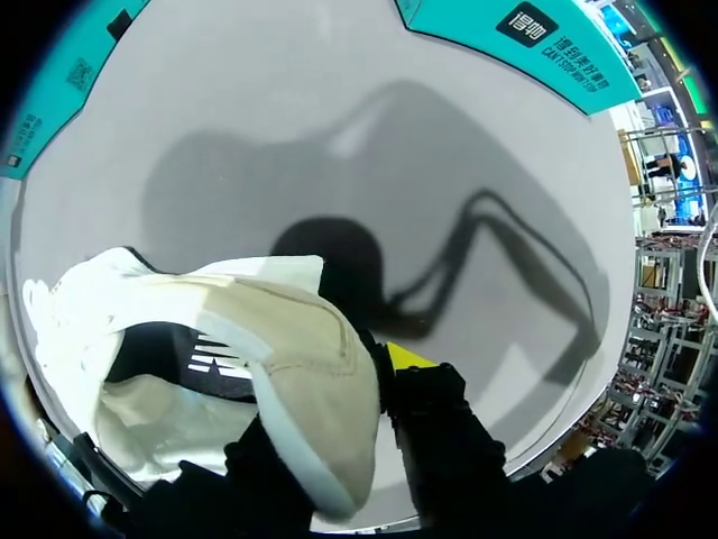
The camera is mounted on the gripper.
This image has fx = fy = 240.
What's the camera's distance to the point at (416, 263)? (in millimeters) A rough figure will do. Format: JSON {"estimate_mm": 156}
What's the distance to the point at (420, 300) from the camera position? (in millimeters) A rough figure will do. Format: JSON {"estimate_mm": 157}
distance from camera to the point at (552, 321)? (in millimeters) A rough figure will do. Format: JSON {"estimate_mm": 191}
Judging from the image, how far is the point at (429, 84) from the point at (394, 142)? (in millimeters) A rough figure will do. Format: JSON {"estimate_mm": 71}
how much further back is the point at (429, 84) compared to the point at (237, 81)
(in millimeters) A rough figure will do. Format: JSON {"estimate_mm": 28}
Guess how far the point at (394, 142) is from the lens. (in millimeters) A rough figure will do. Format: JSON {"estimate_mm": 149}
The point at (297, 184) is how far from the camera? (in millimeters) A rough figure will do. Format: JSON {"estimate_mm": 139}
